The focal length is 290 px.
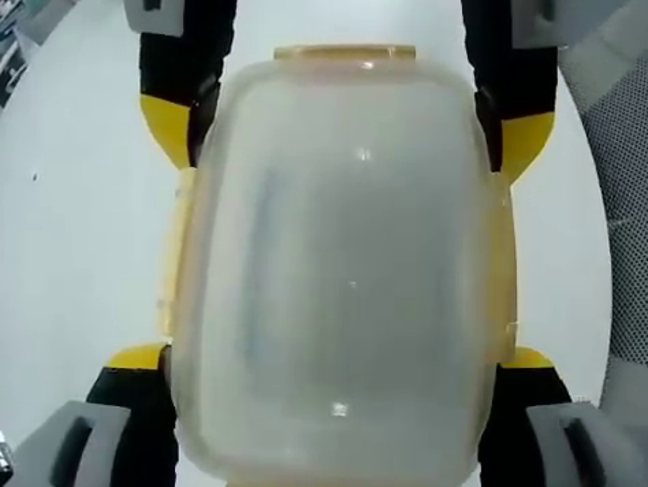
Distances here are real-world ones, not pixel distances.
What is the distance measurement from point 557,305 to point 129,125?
0.36 m

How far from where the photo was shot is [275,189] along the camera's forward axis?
14.5 cm

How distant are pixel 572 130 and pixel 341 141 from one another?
0.610ft

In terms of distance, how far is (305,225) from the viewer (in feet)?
0.46

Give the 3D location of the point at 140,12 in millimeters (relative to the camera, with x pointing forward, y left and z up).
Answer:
(53, 58, 67)

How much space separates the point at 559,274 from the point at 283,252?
6.48 inches

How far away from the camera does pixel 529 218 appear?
144 millimetres

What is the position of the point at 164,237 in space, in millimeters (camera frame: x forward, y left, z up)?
(175, 107, 2)

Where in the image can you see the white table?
[63,237]

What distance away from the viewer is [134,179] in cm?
19.0

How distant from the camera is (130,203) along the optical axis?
0.609 feet

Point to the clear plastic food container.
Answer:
(343, 277)

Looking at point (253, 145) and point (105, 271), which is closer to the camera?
point (253, 145)

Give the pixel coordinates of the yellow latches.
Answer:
(502, 263)

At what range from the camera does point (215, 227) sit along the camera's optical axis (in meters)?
0.15

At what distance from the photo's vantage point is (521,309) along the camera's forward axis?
135 mm

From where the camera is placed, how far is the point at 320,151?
14.5 cm

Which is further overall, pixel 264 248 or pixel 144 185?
pixel 144 185

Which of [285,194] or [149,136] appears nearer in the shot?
[285,194]

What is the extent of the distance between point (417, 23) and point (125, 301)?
321 millimetres
